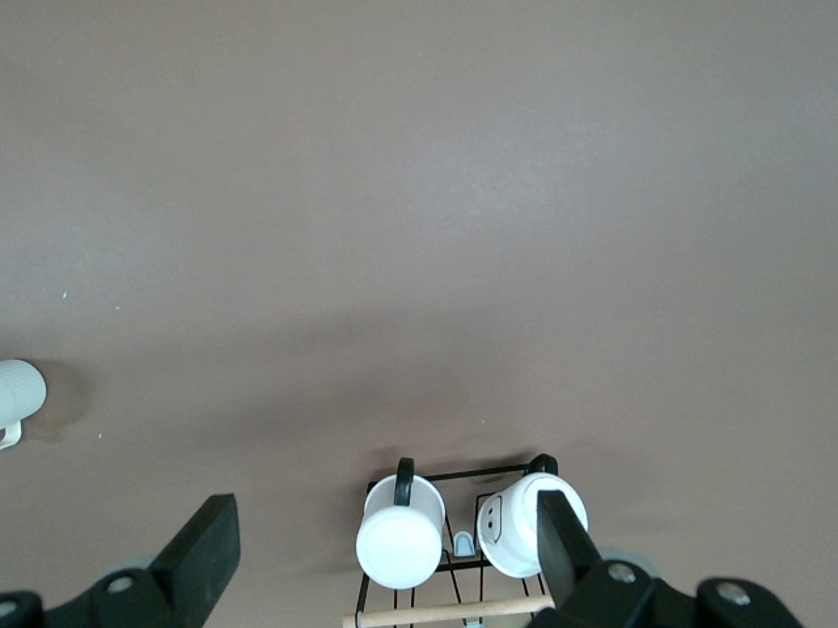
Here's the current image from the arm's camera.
The approach-axis offset between the TCP and the cup at (400, 535) is 31.9 centimetres.
Per the wrist feed, pointing the jaws at the cup at (400, 535) needs a move down.
